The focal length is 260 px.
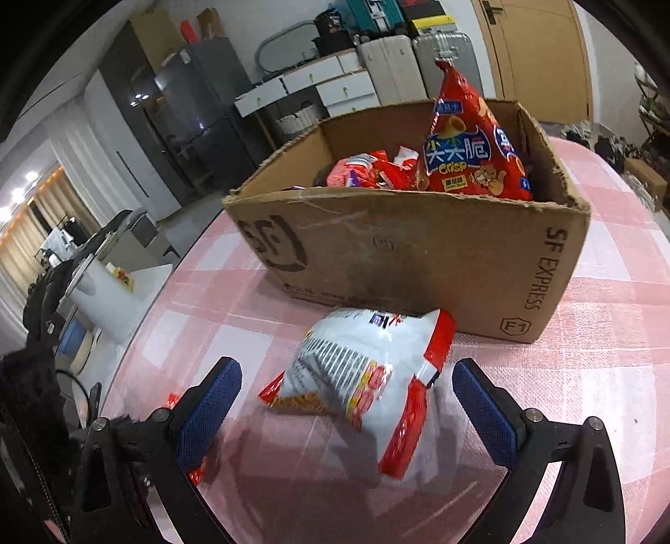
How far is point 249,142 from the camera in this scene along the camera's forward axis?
1.922 meters

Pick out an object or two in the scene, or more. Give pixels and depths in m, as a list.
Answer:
- SF cardboard box [419,260]: 0.124 m

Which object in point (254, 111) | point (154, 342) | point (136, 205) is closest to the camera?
point (154, 342)

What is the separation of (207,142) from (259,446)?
105.14 inches

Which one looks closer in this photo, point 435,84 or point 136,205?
point 435,84

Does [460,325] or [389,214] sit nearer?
[389,214]

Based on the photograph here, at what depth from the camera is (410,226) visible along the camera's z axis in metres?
0.109

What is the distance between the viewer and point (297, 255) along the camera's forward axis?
17.3cm

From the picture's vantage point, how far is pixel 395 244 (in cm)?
12.2

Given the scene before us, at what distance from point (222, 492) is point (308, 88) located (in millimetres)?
2140

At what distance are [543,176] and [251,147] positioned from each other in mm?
2420

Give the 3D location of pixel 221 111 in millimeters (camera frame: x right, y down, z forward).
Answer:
(-1087, -1530, 1622)

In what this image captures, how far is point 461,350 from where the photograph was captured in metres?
0.155

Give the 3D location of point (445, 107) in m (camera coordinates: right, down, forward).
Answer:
(0.052, -0.098, 0.106)

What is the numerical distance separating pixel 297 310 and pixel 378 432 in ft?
0.497

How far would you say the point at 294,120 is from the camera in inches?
66.92

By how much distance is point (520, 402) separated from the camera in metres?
0.118

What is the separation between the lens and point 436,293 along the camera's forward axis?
0.139 meters
